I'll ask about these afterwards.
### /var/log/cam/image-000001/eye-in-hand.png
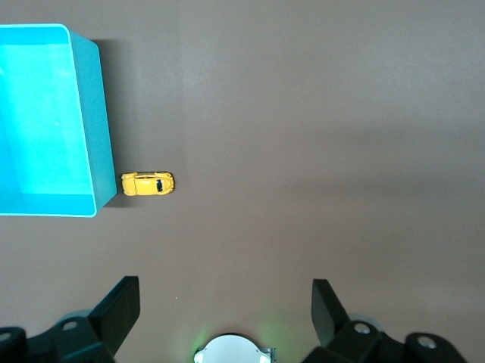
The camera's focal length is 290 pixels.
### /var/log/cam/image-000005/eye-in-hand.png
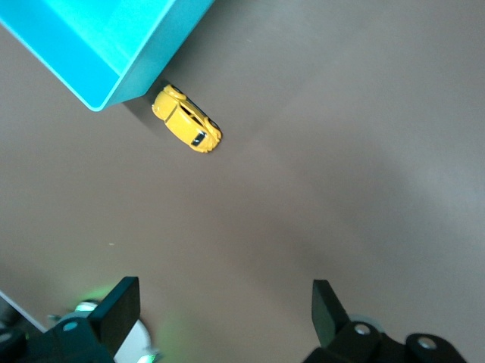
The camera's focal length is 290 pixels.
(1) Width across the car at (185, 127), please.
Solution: 4.9 centimeters
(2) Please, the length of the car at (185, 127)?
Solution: 10.7 centimeters
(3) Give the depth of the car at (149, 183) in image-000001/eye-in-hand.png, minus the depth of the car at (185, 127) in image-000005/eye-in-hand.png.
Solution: 19.4 centimeters
